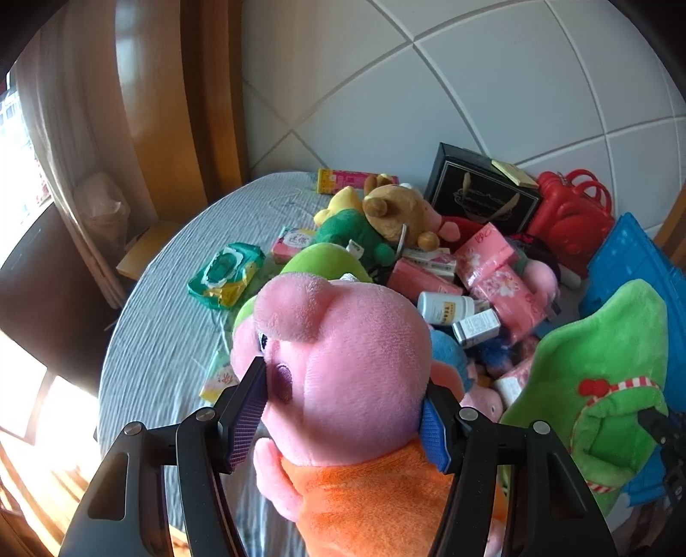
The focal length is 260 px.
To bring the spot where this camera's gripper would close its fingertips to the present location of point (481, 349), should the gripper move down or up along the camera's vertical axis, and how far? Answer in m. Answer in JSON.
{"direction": "down", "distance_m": 0.041}

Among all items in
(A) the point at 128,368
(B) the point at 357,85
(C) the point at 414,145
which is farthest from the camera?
(C) the point at 414,145

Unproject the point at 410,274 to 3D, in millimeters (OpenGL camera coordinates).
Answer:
(105, 31, -394)

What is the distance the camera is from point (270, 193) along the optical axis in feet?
2.060

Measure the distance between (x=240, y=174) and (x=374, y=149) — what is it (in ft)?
1.232

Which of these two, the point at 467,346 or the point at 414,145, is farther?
the point at 414,145

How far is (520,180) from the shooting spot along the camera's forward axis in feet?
1.540

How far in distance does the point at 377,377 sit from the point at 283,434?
2.01 inches

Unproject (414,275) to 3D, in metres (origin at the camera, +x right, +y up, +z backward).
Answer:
(0.111, 0.029, -0.392)

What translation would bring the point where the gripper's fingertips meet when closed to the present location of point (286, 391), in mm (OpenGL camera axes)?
(-22, -5, 29)

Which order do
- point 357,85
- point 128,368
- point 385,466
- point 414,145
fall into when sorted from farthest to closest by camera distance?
point 414,145 → point 357,85 → point 128,368 → point 385,466

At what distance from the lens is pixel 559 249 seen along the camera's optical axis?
0.521 m

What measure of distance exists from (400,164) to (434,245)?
369mm

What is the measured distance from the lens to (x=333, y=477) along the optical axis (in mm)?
89

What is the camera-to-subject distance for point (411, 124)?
55.6 cm

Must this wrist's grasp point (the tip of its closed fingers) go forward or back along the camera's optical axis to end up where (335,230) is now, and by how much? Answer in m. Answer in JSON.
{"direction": "forward", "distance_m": 0.289}

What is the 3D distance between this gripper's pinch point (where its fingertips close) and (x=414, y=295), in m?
0.284

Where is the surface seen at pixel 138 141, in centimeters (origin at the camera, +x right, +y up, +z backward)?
(-57.7, 43.9, -49.5)

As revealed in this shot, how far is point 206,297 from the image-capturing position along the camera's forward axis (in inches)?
15.02

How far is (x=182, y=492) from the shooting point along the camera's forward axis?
0.042 metres

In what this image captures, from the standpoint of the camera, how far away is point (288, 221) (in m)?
0.563

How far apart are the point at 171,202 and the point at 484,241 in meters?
0.846

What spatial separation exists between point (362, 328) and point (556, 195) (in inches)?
26.29

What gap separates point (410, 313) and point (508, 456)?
67 mm

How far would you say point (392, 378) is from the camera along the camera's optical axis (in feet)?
0.294

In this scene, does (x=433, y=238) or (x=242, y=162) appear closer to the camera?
(x=433, y=238)
